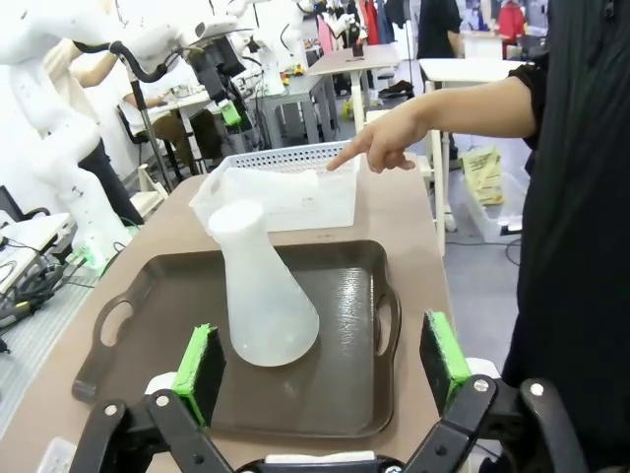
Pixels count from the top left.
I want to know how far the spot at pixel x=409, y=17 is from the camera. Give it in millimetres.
3786 millimetres
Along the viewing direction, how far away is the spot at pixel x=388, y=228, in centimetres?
56.0 centimetres
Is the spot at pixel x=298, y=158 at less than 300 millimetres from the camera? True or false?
False
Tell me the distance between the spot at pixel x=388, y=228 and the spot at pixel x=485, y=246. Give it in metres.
1.473 metres
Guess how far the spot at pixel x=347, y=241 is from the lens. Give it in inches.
19.6 inches
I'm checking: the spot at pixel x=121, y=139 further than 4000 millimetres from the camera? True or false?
False
